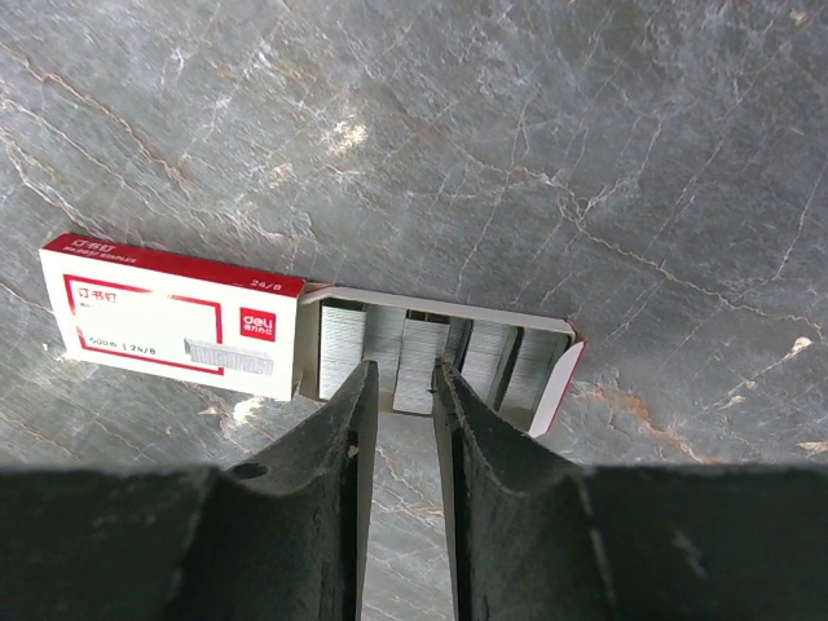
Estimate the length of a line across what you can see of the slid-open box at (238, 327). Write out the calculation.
Physical span ≈ 15.1 cm
Endpoints: (50, 294), (567, 385)
Span in pixels = √((567 − 50)² + (385 − 294)²) = 525 px
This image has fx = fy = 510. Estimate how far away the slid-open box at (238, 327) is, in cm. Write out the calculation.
Distance from the camera = focal length × physical span / span in pixels = 510 × 15.1 / 525 = 14.7 cm
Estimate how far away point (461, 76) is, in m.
0.109
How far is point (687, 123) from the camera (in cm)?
11.1
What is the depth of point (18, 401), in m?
0.183
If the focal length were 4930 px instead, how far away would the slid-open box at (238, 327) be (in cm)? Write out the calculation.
Distance from the camera = focal length × physical span / span in pixels = 4930 × 15.1 / 525 = 141.8 cm
